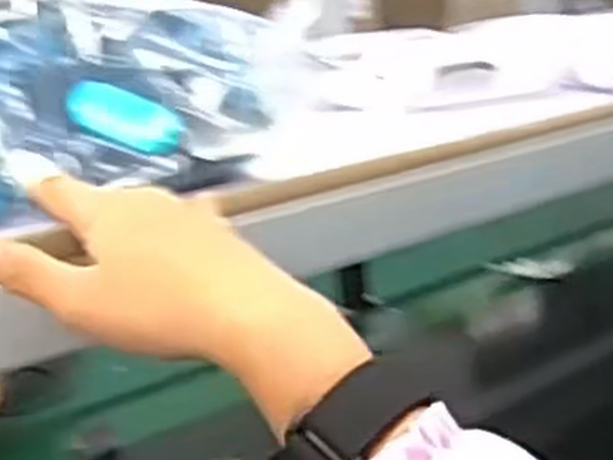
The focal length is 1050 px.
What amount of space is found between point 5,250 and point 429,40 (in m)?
0.488

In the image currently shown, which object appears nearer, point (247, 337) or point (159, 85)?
point (247, 337)

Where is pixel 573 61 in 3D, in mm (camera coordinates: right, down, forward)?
(202, -128, 805)

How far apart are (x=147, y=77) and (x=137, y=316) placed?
196 millimetres

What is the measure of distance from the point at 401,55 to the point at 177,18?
261 millimetres

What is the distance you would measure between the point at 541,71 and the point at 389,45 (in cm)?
11.6

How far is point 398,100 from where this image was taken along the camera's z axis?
0.799 m

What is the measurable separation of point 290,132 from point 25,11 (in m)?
0.275

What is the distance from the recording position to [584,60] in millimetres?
807

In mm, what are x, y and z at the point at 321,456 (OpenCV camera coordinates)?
(5, 75, 355)

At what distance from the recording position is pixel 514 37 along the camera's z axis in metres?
0.819

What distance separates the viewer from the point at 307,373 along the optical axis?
35.9 centimetres

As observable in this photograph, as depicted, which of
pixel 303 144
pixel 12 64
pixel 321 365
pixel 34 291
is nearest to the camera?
pixel 321 365

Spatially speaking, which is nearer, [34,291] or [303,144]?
[34,291]

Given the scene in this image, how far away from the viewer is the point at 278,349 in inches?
14.40

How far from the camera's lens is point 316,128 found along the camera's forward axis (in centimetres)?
81.3

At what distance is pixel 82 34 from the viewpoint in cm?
57.1

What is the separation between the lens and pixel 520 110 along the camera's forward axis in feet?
2.608

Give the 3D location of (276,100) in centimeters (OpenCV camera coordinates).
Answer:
(-2.3, -10.1, 81.7)

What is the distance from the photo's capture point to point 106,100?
1.730 feet

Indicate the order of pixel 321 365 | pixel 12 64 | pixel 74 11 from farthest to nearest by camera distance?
1. pixel 74 11
2. pixel 12 64
3. pixel 321 365

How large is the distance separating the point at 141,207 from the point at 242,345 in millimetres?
86

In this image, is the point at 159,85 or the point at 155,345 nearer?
the point at 155,345
